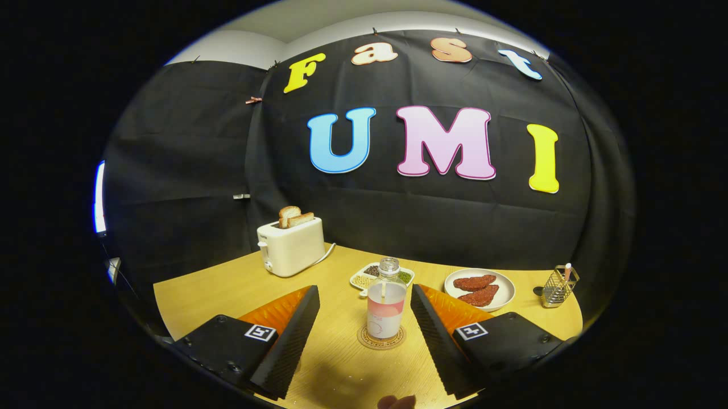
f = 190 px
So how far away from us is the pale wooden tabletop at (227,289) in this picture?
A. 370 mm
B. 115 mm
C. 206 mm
A
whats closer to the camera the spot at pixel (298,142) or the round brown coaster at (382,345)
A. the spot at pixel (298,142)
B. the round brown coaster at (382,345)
B
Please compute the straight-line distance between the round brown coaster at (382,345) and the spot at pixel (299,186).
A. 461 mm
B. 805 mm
B
